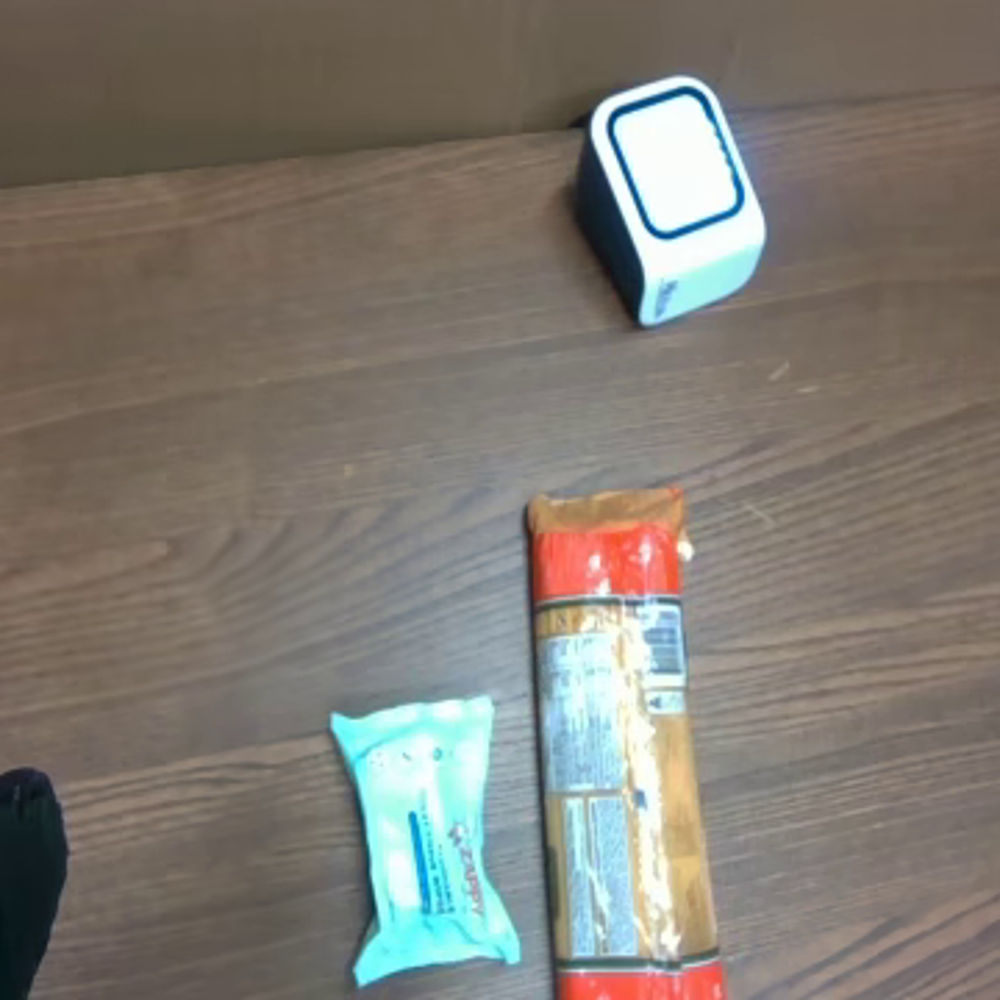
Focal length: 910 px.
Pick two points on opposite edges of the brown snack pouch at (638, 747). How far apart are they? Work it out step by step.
Real size ≈ 7.7 cm
Opposite edges: (544, 755), (690, 743)
Size in the image = √((690 − 544)² + (755 − 743)²) = 146 px
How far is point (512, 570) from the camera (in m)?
0.53
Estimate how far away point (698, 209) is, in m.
0.55
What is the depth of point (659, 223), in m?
0.54
